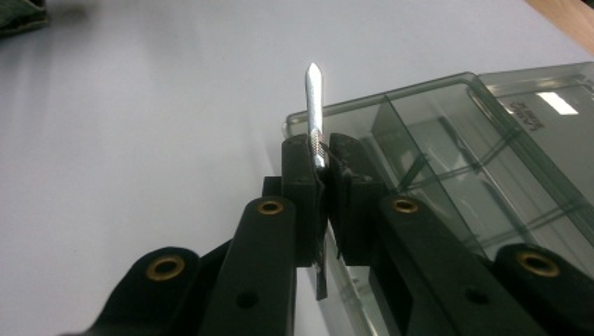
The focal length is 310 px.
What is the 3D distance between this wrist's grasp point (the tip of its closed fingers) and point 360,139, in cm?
11.6

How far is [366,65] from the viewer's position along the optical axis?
0.264 metres

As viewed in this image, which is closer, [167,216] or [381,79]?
[167,216]

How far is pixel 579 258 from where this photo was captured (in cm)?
16.4

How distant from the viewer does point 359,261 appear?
3.23 inches

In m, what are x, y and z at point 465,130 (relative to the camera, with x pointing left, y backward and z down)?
(-0.126, -0.226, -0.027)

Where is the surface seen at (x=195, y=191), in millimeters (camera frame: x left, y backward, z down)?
(66, -198, 15)

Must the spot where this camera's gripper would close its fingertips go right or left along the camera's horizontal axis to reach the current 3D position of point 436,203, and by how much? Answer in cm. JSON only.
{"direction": "right", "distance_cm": 6.8}

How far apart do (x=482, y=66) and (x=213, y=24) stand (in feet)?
0.812

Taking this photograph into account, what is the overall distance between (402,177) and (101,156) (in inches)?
8.05

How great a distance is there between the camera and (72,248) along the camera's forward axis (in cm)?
17.8

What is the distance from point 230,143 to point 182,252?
159 millimetres

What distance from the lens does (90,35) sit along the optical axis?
27.7 centimetres

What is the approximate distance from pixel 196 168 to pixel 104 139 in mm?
75

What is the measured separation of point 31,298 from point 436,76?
1.037ft

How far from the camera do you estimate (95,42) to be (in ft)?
0.892

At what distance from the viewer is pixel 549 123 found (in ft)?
0.753

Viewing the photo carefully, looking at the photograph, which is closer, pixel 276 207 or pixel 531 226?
pixel 276 207

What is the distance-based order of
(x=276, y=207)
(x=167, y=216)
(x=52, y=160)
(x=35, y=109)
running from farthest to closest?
(x=35, y=109) > (x=52, y=160) > (x=167, y=216) > (x=276, y=207)

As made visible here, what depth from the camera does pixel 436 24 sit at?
0.973 ft

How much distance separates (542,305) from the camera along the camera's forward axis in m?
0.051

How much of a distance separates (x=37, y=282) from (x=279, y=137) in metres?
0.166

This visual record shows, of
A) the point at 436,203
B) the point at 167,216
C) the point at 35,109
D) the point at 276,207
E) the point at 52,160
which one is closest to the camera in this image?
the point at 276,207

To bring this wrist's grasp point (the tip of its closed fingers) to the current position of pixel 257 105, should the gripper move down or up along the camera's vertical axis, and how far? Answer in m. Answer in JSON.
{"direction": "up", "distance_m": 0.055}

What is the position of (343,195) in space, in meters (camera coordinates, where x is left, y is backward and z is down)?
(-0.013, -0.081, 0.007)

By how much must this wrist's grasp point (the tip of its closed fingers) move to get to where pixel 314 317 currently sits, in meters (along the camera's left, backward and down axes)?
(-0.001, -0.048, 0.073)

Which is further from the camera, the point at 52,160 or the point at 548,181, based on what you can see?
the point at 52,160
